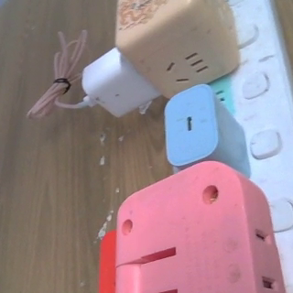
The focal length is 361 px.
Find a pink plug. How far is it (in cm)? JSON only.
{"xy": [194, 281], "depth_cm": 9.9}
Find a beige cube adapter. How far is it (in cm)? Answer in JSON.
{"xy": [171, 24], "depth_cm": 19.3}
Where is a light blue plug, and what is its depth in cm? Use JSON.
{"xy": [199, 134], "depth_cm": 17.0}
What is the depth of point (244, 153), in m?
0.192
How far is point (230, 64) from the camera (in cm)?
21.9
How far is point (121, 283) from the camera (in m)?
0.120
